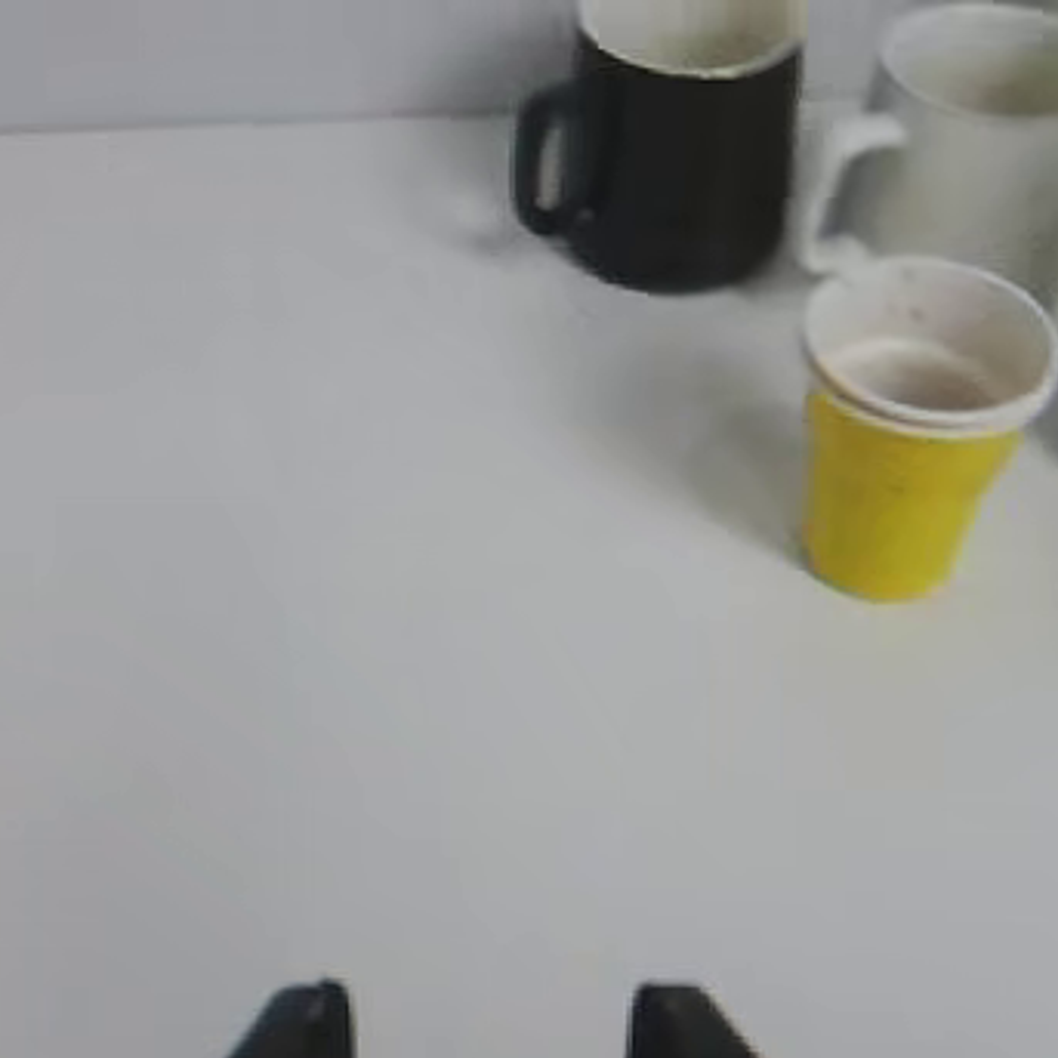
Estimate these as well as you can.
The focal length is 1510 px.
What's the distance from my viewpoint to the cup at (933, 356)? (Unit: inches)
~18.6 inches.

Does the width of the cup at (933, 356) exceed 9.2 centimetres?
No.

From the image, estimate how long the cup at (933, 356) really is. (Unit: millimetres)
~99 millimetres.

